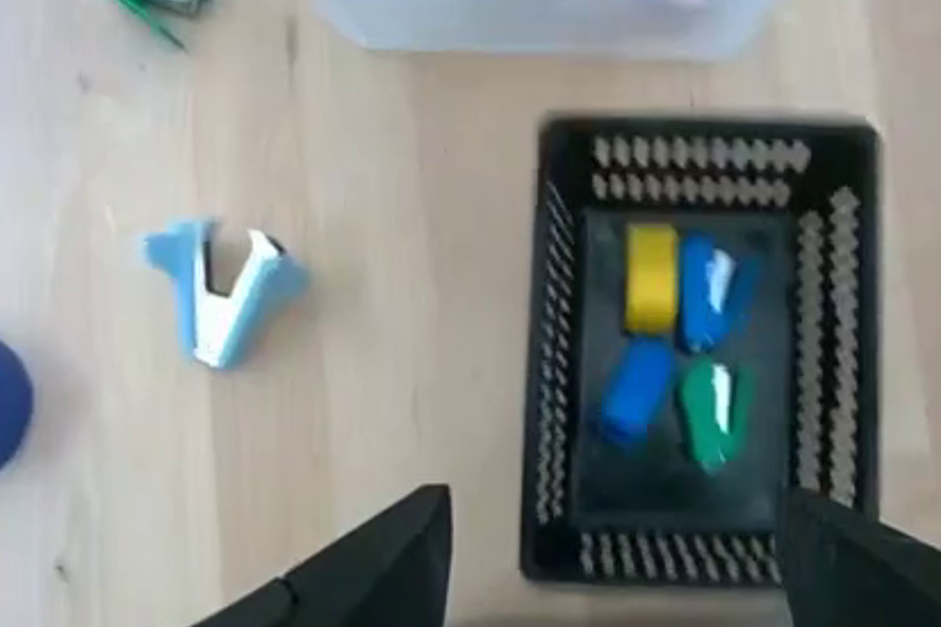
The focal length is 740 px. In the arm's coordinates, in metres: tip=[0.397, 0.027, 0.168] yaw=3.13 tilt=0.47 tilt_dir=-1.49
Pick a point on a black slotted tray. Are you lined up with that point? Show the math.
Black slotted tray: pixel (634, 520)
Where the gripper would land: (599, 489)
Gap right in the picture ≈ 0.014 m
Gap up in the picture ≈ -0.012 m
Picture right, in the arm's axes = (cos(yaw), sin(yaw)) = (cos(3.13), sin(3.13)) = (-1.000, 0.012)
Picture up, in the arm's axes = (-sin(yaw), cos(yaw)) = (-0.012, -1.000)
Move = gap right · picture right + gap up · picture up = 0.014 · (-1.000, 0.012) + (-0.012) · (-0.012, -1.000) = (-0.014, 0.012) m
Target = tip + move = (0.397, 0.027) + (-0.014, 0.012) = (0.383, 0.039) m
Length of the move = √((-0.014)² + 0.012²) = 0.018 m
Lined up (within 0.02 m)? 0.018 < 0.02, so yes
